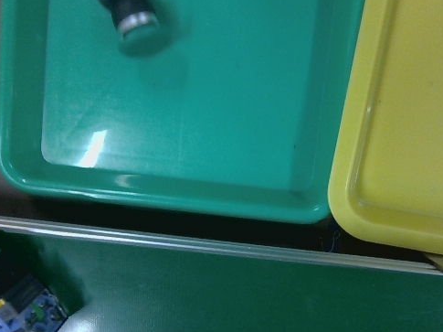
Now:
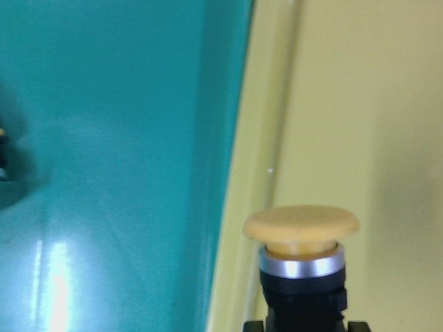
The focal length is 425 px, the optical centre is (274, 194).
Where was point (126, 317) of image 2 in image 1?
[256, 155]
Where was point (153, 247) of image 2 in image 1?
[280, 95]
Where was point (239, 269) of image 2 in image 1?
[362, 111]
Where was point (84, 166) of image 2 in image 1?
[221, 19]
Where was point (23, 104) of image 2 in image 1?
out of view
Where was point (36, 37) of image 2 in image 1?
out of view
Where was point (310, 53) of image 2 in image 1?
out of view
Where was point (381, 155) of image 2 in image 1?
out of view
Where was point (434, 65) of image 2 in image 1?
out of view
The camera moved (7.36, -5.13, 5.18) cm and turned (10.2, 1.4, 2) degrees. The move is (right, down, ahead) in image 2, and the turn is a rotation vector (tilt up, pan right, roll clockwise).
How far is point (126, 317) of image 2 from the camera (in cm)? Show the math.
Match in image 1: (256, 155)
Lens distortion: small
Corrected for the turn = (256, 155) rotated by (-10.2, -1.4, -2) degrees = (246, 232)
Shift in x = 246 - 126 = 120 px
Pixels from centre = 246 - 274 = -28 px
Depth = (focal length * move right - pixels from centre * move ahead) / shift = (425 * 7.36 - (-28) * 5.18) / 120 = (3128 - (-145.04)) / 120 = 3273.04 / 120 = 27.3 cm
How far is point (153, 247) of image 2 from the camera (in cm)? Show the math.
Match in image 1: (280, 95)
Lens distortion: small
Corrected for the turn = (280, 95) rotated by (-10.2, -1.4, -2) degrees = (267, 172)
Shift in x = 267 - 153 = 114 px
Pixels from centre = 267 - 274 = -7 px
Depth = (focal length * move right - pixels from centre * move ahead) / shift = (425 * 7.36 - (-7) * 5.18) / 114 = (3128 - (-36.26)) / 114 = 3164.26 / 114 = 27.8 cm
